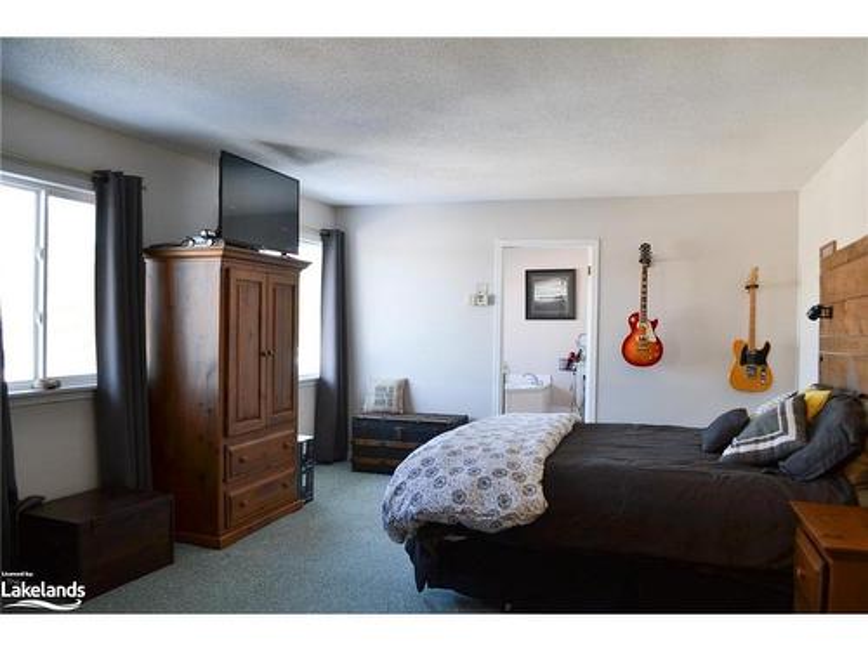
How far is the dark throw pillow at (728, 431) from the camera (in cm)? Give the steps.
Endpoints: (744, 407), (703, 452)
Actual size ≈ 29.0 cm
Size in the image = √((744 - 703)² + (452 - 407)²) = 61 px
Focal length ≈ 610 px
Distance from the camera = focal length · actual size / size in the image = 610 · 29.0 / 61 = 290.0 cm
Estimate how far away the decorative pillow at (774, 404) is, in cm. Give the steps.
Endpoints: (750, 414), (795, 391)
Actual size ≈ 23.2 cm
Size in the image = √((795 - 750)² + (414 - 391)²) = 51 px
Distance from the camera = focal length · actual size / size in the image = 610 · 23.2 / 51 = 277.5 cm
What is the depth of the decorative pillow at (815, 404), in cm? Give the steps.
Endpoints: (812, 388), (812, 421)
Actual size ≈ 14.5 cm
Size in the image = 421 - 388 = 33 px
Distance from the camera = focal length · actual size / size in the image = 610 · 14.5 / 33 = 268.0 cm
